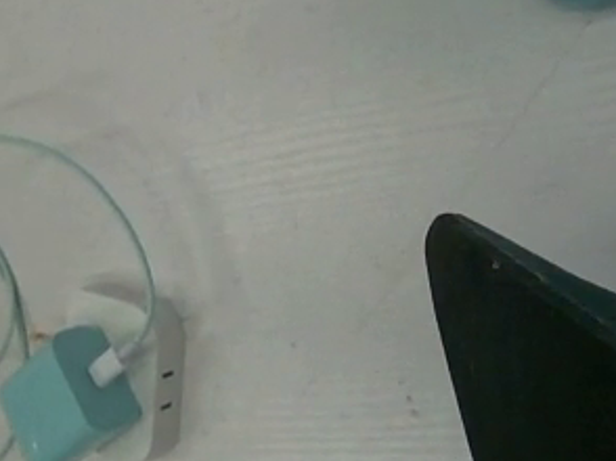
<question>I'm trying to tell which is farther from the camera, the spot at pixel (283, 118) or the spot at pixel (470, 426).</question>
<answer>the spot at pixel (283, 118)</answer>
<question>Verify: the spot at pixel (585, 327) has smaller depth from the camera than the spot at pixel (154, 445).</question>
<answer>yes</answer>
<question>Tell me how far into the scene the plug located at (80, 399) sits, measured from the camera. Measure in centimeters.</question>
<answer>30.0 centimeters</answer>
